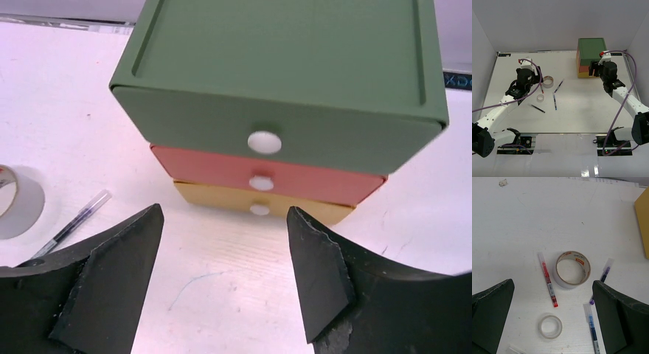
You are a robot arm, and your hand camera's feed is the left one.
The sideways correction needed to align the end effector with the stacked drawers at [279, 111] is 3.0 centimeters right.
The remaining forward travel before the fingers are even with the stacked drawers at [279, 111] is 5.0 centimeters.
